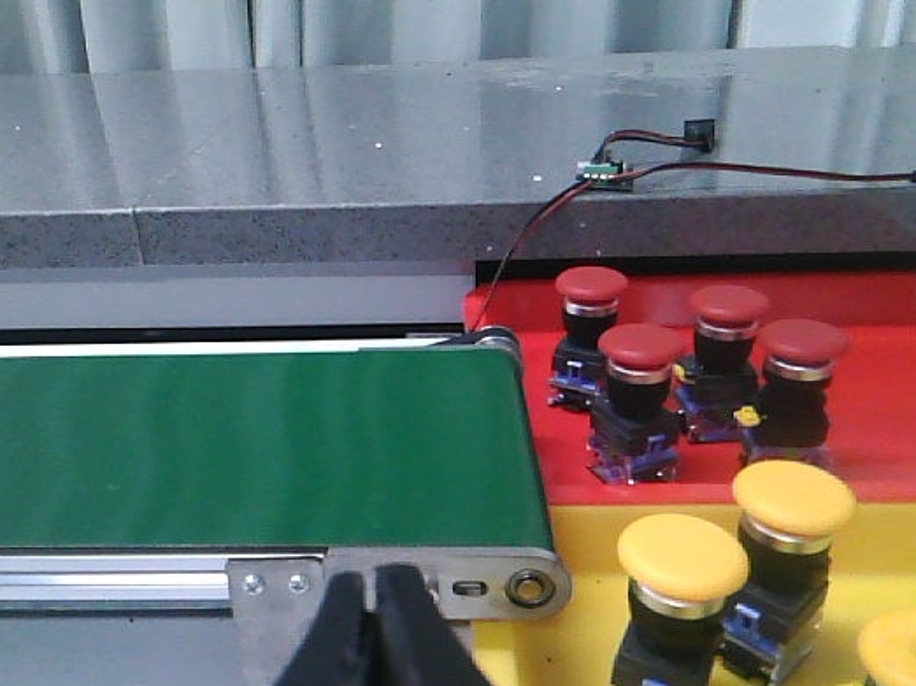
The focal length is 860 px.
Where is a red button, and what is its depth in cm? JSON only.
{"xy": [636, 346], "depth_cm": 39.1}
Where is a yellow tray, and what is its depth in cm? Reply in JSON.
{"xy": [550, 665], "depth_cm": 33.0}
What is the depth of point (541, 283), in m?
0.572
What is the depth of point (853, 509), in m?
0.284
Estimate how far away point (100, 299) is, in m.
0.605
